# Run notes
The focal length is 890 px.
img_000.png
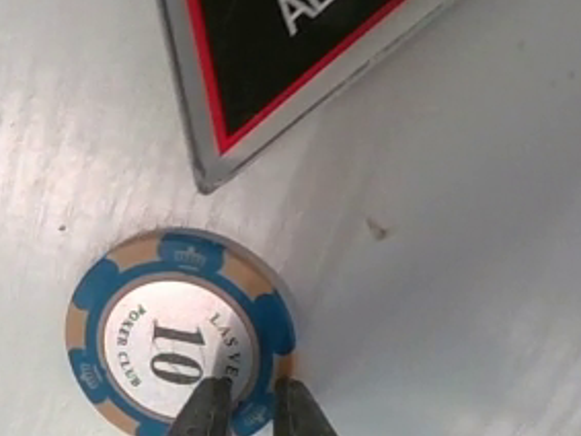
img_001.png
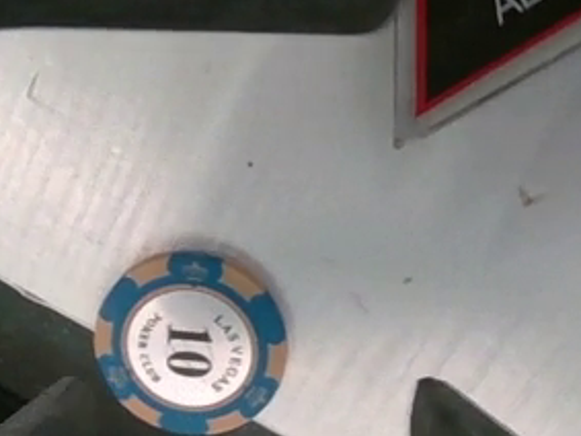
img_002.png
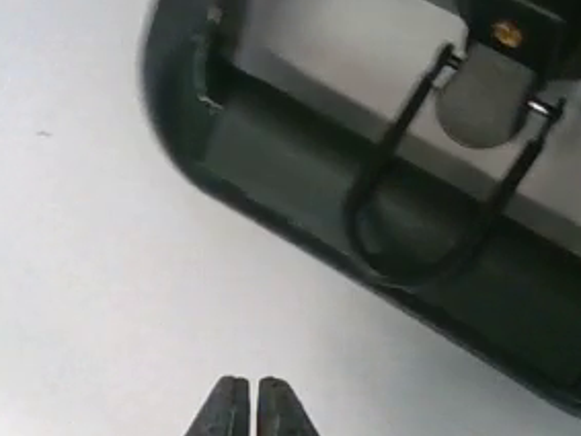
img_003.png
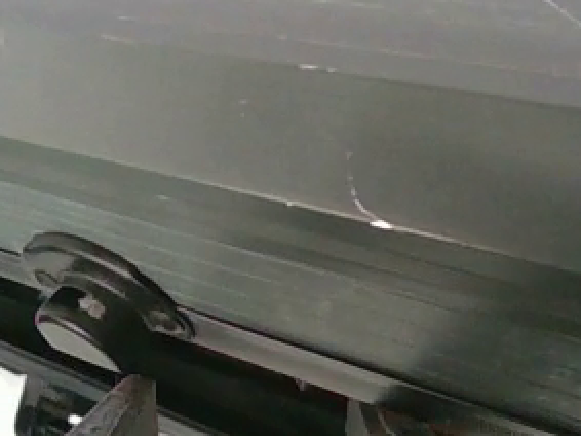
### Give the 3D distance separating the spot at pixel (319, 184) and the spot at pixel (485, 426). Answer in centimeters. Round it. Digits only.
4

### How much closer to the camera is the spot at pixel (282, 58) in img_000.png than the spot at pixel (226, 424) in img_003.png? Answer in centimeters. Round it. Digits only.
3

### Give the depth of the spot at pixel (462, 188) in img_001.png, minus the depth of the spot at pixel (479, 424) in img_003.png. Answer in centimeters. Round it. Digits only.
5

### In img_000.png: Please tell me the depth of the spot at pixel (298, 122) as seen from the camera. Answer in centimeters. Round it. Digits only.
14

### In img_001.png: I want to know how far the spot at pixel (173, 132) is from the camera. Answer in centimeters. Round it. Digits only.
17

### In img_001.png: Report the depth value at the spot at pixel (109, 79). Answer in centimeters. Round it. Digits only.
17

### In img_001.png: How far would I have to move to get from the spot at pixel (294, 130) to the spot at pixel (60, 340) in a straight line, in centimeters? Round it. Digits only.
8

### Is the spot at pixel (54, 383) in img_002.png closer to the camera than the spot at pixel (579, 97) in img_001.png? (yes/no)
No.

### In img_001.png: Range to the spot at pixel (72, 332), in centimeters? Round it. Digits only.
20

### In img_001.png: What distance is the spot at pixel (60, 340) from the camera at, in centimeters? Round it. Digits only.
20

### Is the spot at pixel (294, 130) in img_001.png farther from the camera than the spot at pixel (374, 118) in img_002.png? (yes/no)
No.

